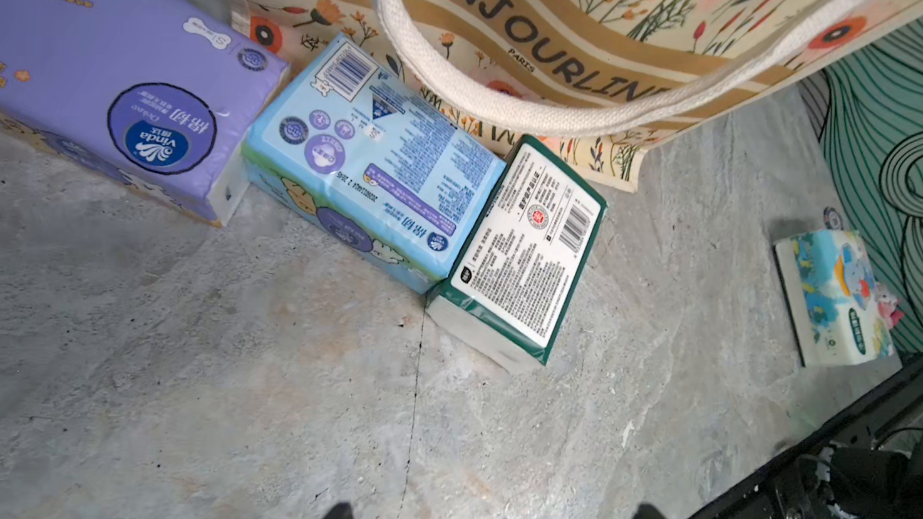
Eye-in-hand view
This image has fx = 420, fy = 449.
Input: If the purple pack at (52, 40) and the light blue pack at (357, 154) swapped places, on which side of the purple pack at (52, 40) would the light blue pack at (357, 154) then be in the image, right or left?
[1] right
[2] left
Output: 2
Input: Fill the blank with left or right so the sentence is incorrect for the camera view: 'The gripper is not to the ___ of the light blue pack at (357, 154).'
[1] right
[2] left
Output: 1
